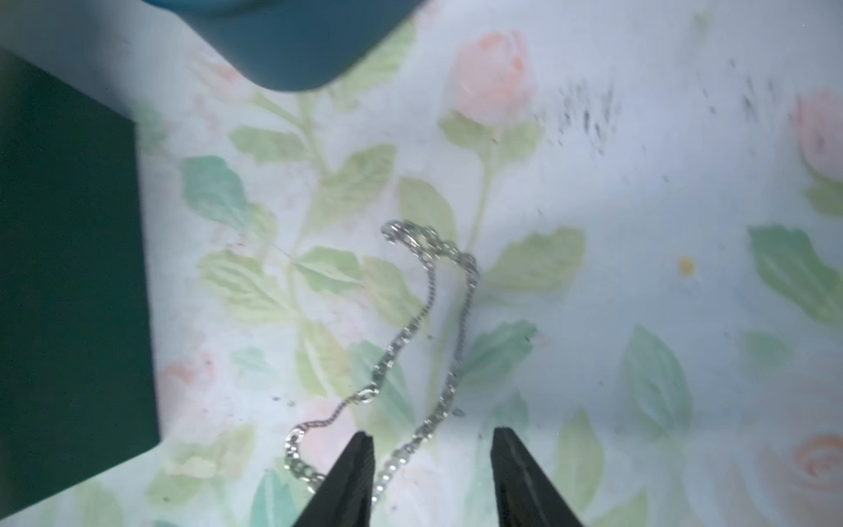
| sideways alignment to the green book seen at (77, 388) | Left: 0.15 meters |
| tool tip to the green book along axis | 0.03 meters |
